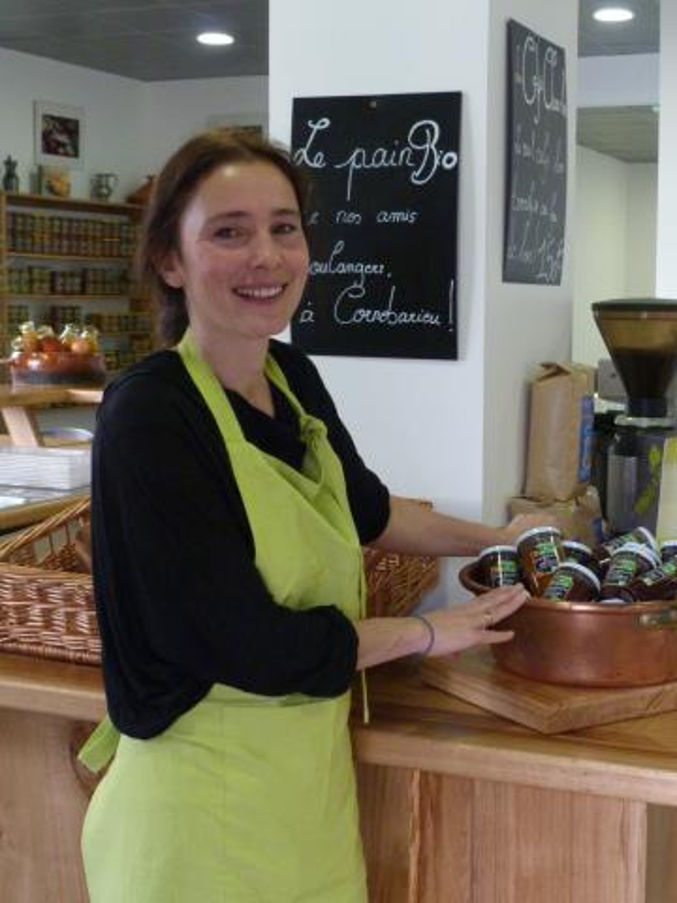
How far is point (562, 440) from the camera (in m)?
2.488
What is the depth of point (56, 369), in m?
4.195
